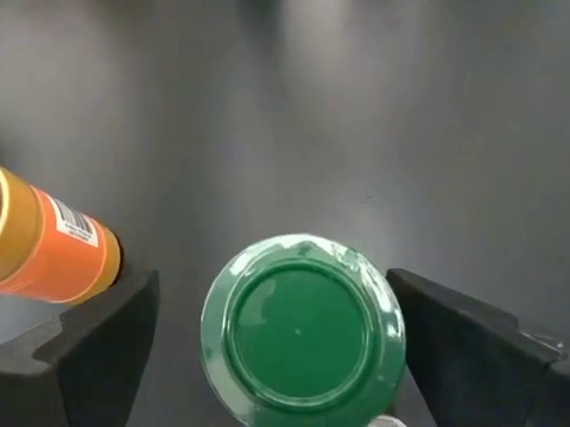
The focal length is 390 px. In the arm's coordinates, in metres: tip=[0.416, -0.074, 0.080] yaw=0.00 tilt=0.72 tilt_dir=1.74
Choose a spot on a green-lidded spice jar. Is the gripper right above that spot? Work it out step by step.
Green-lidded spice jar: pixel (302, 329)
Spot straight below the gripper: (274, 284)
Offset right in the image ~ 0.007 m
Offset up in the image ~ -0.014 m
Image right, in the arm's axes = (cos(yaw), sin(yaw)) = (cos(0.00), sin(0.00)) = (1.000, 0.000)
Image up, in the arm's axes = (-sin(yaw), cos(yaw)) = (0.000, 1.000)
Move = offset right * image right + offset up * image up = 0.007 * (1.000, 0.000) + (-0.014) * (0.000, 1.000) = (0.007, -0.014) m
Goal = tip + move = (0.416, -0.074) + (0.007, -0.014) = (0.423, -0.088) m
Distance to move = sqrt(0.007**2 + (-0.014)**2) = 0.016 m
Lined up (within 0.02 m)? 0.016 < 0.02, so yes
